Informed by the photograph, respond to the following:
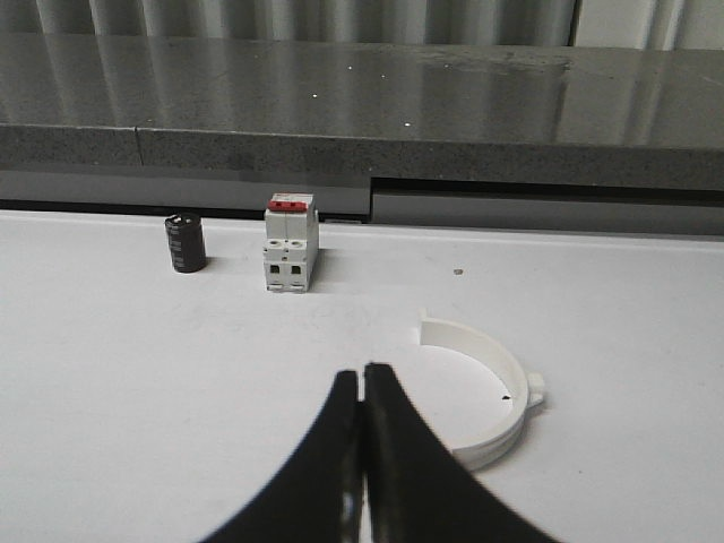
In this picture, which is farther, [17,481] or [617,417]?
[617,417]

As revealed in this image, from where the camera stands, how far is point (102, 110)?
0.594 m

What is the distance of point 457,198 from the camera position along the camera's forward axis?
57.3cm

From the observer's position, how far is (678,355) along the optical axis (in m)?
0.408

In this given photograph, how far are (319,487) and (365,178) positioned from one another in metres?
0.511

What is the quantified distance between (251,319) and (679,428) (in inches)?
11.85

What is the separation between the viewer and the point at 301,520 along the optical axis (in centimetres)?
6.5

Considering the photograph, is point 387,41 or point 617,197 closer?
point 617,197

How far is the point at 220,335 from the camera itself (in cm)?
42.0

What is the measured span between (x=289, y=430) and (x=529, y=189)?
0.367 m

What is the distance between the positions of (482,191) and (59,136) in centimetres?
42.4

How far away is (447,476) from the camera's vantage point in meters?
0.074

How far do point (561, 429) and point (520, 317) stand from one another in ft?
0.389

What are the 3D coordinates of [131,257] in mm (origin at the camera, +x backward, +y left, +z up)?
(-520, 210, 1)

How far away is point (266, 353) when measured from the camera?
402 millimetres

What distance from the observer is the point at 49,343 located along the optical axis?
0.409 m

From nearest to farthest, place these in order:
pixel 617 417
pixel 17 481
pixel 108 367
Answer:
pixel 17 481
pixel 617 417
pixel 108 367

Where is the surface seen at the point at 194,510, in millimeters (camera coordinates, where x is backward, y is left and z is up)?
(-290, 85, -130)

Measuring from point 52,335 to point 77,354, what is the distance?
0.034 m

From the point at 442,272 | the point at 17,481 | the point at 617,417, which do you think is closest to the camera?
the point at 17,481

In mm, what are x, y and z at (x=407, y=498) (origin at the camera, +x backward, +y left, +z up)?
(-69, -6, -30)

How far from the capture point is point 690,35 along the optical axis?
1.051 meters

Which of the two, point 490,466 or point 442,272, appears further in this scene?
point 442,272
